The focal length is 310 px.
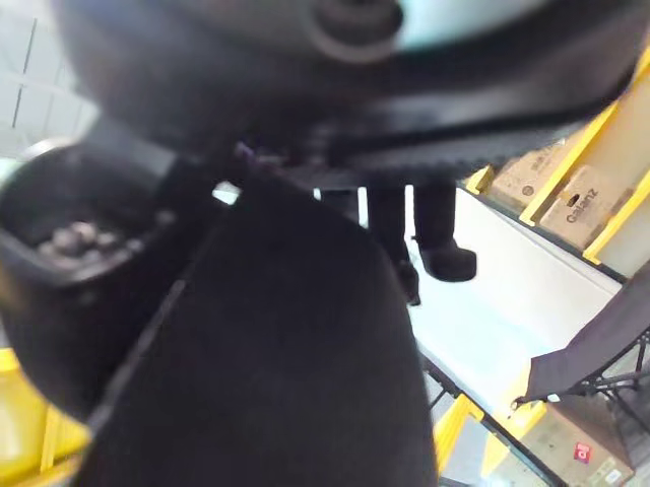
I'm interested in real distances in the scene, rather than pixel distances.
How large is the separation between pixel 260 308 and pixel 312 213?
2.3cm

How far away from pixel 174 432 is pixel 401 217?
0.101 m

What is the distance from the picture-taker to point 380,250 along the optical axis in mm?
65

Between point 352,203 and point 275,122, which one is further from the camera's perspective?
point 352,203

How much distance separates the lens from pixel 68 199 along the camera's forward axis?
4.7 centimetres

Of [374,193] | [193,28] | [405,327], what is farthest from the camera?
[374,193]

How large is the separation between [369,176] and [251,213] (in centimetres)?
3.2

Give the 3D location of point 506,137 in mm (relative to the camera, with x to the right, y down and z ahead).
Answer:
(32, -20, 56)

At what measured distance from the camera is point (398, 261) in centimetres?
12.7

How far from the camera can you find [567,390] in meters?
1.317

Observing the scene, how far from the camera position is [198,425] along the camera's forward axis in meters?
0.040

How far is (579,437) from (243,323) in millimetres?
1874

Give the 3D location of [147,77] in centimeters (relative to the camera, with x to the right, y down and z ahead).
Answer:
(-2.6, -2.4, 4.3)

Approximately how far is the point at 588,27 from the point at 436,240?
89 millimetres

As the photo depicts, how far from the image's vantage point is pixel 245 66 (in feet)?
0.138

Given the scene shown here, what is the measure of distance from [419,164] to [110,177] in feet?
0.188

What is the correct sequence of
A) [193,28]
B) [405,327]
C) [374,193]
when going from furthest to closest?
1. [374,193]
2. [405,327]
3. [193,28]

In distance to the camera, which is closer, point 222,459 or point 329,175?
point 222,459

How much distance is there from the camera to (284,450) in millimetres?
42

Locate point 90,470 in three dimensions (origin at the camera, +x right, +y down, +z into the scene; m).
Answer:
(-0.030, 0.027, 0.037)

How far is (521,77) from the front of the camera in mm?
46

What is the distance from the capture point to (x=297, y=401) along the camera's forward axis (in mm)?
44

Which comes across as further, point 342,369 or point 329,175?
point 329,175
